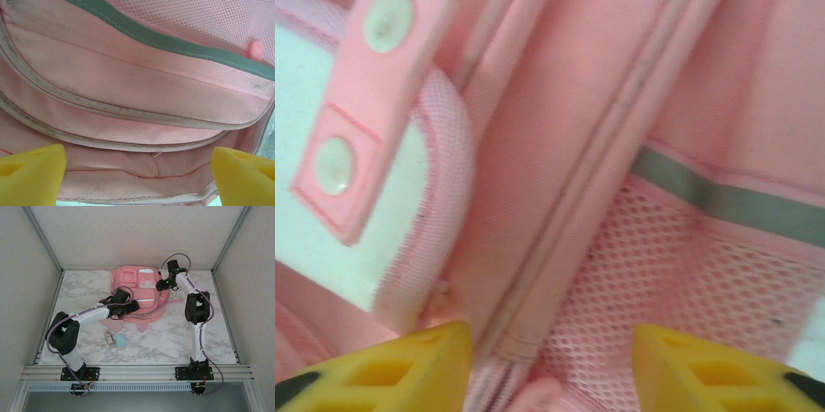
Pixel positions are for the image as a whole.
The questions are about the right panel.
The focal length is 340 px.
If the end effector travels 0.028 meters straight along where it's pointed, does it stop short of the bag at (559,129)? Nope
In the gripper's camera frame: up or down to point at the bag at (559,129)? up
